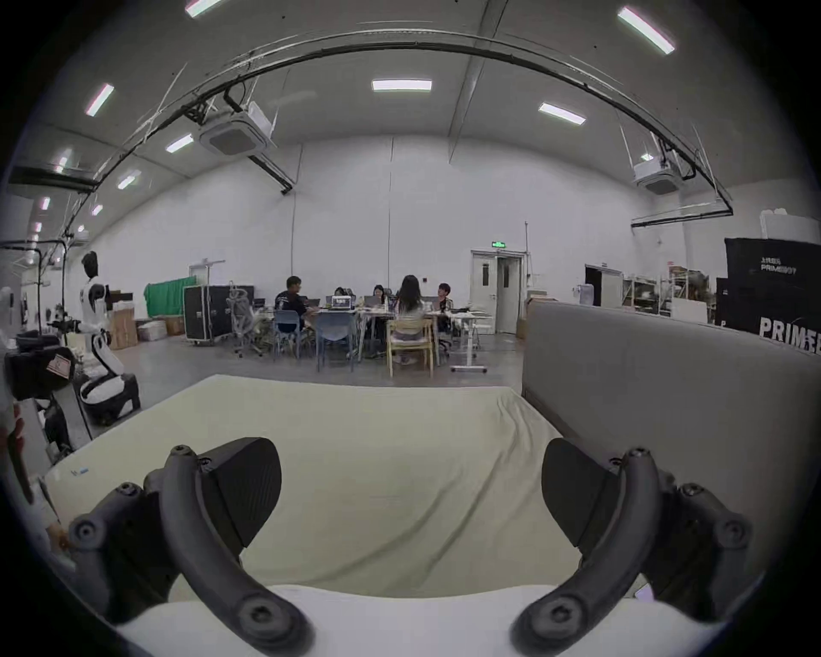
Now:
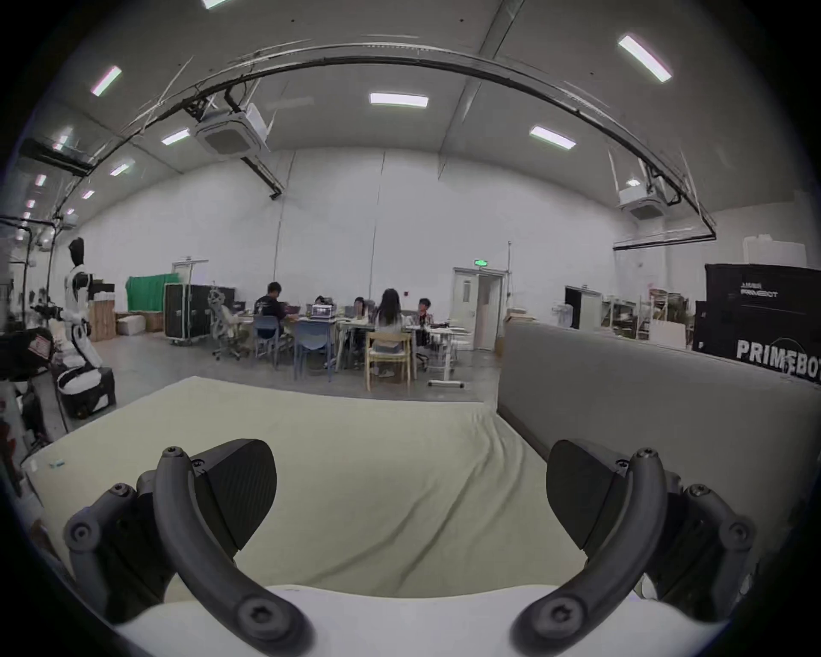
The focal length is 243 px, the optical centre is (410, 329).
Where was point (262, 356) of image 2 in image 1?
[284, 351]
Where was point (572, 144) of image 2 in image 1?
[583, 119]
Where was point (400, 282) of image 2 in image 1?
[418, 268]
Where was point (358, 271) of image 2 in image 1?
[376, 261]
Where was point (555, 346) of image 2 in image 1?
[579, 326]
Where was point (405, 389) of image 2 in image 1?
[428, 376]
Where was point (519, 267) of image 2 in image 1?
[536, 247]
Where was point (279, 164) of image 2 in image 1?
[287, 160]
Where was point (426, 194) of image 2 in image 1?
[439, 179]
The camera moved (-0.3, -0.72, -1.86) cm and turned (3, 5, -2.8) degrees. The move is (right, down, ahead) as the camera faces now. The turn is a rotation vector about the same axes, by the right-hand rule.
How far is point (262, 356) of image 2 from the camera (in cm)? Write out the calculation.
Match in image 1: (284, 351)
Lens distortion: too large to triangulate
Depth ≈ 379.9 cm
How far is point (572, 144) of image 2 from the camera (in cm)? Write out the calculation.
Match in image 1: (583, 119)
Lens distortion: too large to triangulate
Depth ≈ 392.0 cm
